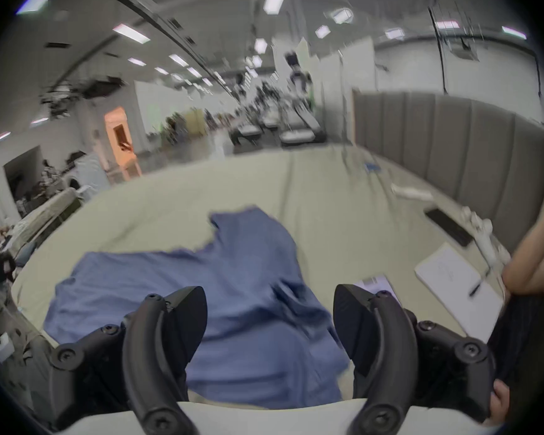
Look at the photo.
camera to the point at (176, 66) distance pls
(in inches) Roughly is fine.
200 in
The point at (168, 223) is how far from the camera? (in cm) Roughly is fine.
46 cm
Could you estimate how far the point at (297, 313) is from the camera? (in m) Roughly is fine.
0.21 m
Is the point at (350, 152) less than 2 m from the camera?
Yes
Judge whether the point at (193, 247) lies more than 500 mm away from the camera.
No
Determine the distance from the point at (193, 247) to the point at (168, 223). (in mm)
161 mm
